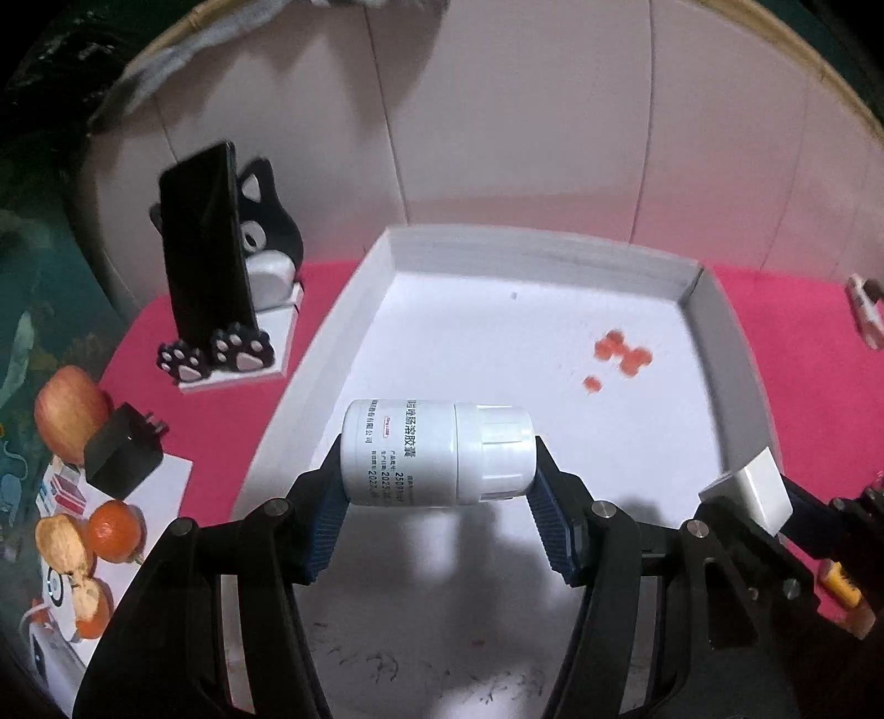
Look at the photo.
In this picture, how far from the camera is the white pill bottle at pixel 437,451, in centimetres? ~9.3 cm
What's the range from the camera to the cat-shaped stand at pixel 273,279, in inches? ~9.1 in
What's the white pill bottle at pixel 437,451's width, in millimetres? ~33 mm
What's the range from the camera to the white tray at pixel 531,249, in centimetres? ~22.9 cm
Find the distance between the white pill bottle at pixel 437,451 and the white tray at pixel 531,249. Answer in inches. ~7.3 in
